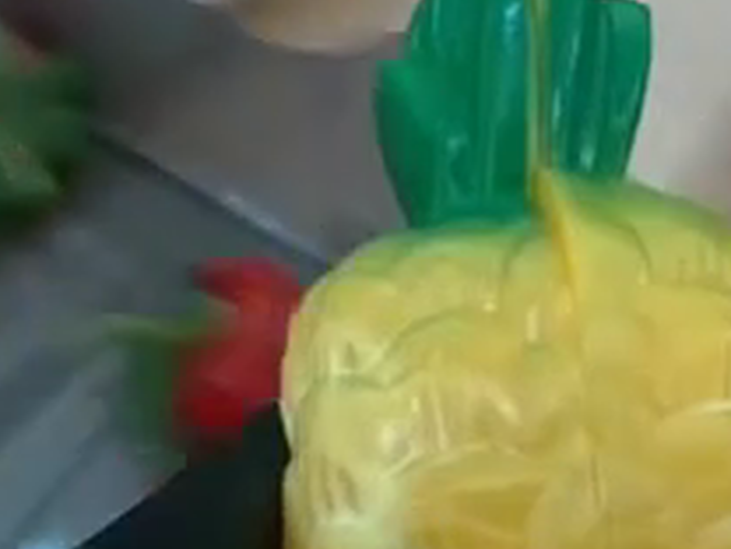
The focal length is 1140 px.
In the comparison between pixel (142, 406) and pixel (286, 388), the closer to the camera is pixel (286, 388).
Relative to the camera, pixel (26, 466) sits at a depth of 0.212 m.
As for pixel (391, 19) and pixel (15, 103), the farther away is pixel (391, 19).
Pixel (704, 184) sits 0.252 m from the camera.
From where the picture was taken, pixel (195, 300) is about 0.227 m away.
